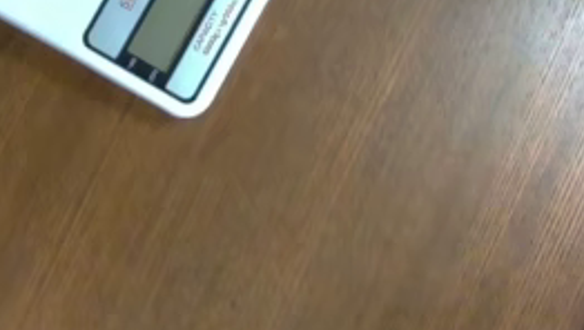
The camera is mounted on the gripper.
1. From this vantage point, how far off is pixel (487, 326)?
35 centimeters from the camera.
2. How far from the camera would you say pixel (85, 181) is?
About 32 centimeters.
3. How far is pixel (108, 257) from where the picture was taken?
It's about 32 centimeters away.
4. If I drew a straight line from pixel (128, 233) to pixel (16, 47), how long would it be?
Around 10 centimeters, point to point.
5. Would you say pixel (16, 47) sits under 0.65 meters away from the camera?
Yes.
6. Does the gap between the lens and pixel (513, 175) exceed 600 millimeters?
No.
